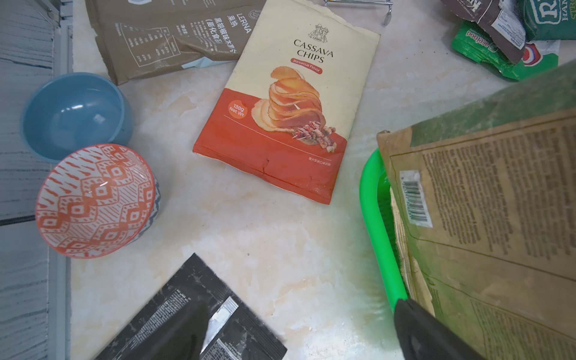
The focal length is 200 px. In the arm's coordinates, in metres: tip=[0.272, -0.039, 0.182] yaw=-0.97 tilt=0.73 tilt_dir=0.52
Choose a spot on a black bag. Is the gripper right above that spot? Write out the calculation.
Black bag: at (193, 327)
Spot straight below the gripper: (285, 268)
Error right in the picture ≈ -0.042 m
Error up in the picture ≈ -0.005 m
Picture right, in the arm's axes = (cos(yaw), sin(yaw)) = (cos(-0.97), sin(-0.97)) = (0.565, -0.825)
Picture up, in the arm's axes = (-sin(yaw), cos(yaw)) = (0.825, 0.565)
Move = error right × picture right + error up × picture up = -0.042 × (0.565, -0.825) + (-0.005) × (0.825, 0.565) = (-0.028, 0.032) m
New position = tip + move = (0.272, -0.039) + (-0.028, 0.032) = (0.244, -0.007) m
Distance to move = √((-0.028)² + 0.032²) = 0.043 m
Lined up (within 0.02 m)? 0.043 ≥ 0.02, so no
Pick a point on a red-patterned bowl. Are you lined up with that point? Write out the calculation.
Red-patterned bowl: at (97, 199)
Spot straight below the gripper: (285, 268)
Error right in the picture ≈ -0.225 m
Error up in the picture ≈ 0.077 m
Picture right, in the arm's axes = (cos(yaw), sin(yaw)) = (cos(-0.97), sin(-0.97)) = (0.565, -0.825)
Picture up, in the arm's axes = (-sin(yaw), cos(yaw)) = (0.825, 0.565)
Move = error right × picture right + error up × picture up = -0.225 × (0.565, -0.825) + 0.077 × (0.825, 0.565) = (-0.064, 0.229) m
New position = tip + move = (0.272, -0.039) + (-0.064, 0.229) = (0.208, 0.190) m
Distance to move = √((-0.064)² + 0.229²) = 0.238 m
Lined up (within 0.02 m)? 0.238 ≥ 0.02, so no
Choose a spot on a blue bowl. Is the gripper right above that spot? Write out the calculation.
Blue bowl: at (74, 115)
Spot straight below the gripper: (285, 268)
Error right in the picture ≈ -0.278 m
Error up in the picture ≈ 0.183 m
Picture right, in the arm's axes = (cos(yaw), sin(yaw)) = (cos(-0.97), sin(-0.97)) = (0.565, -0.825)
Picture up, in the arm's axes = (-sin(yaw), cos(yaw)) = (0.825, 0.565)
Move = error right × picture right + error up × picture up = -0.278 × (0.565, -0.825) + 0.183 × (0.825, 0.565) = (-0.006, 0.333) m
New position = tip + move = (0.272, -0.039) + (-0.006, 0.333) = (0.266, 0.294) m
Distance to move = √((-0.006)² + 0.333²) = 0.333 m
Lined up (within 0.02 m)? 0.333 ≥ 0.02, so no
